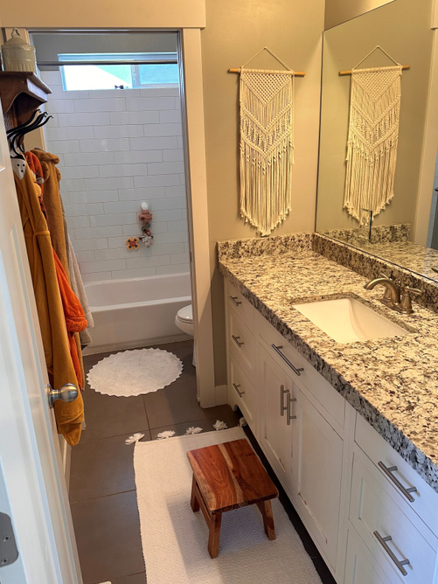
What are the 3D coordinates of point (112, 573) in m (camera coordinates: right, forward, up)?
(-0.42, 1.78, -1.09)

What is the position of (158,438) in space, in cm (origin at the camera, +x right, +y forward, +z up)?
(-34, 256, -82)

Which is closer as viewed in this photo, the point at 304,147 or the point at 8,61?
the point at 8,61

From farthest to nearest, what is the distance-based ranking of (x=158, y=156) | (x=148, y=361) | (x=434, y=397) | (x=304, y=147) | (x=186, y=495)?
(x=158, y=156) → (x=148, y=361) → (x=304, y=147) → (x=186, y=495) → (x=434, y=397)

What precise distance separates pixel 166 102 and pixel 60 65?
901 mm

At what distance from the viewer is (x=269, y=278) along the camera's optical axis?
88.7 inches

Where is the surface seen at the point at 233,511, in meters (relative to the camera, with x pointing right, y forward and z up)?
(0.07, 2.06, -0.98)

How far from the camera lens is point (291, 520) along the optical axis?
2.00m

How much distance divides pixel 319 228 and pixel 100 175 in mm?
2190

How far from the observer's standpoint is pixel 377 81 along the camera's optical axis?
212 cm

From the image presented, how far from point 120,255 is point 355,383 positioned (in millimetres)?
3246

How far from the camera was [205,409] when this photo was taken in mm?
2831

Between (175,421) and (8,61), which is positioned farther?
(175,421)

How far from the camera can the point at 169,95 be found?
4.01 meters

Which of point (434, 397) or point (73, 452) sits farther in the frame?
point (73, 452)

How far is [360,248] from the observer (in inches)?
92.7

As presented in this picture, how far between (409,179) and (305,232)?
81 cm

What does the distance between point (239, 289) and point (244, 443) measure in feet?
2.40

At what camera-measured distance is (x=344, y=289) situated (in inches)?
82.0

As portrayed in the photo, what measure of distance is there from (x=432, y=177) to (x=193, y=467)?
1509mm

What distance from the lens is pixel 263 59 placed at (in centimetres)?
235

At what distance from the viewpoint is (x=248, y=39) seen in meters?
2.30

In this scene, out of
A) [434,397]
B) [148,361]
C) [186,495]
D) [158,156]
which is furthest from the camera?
[158,156]
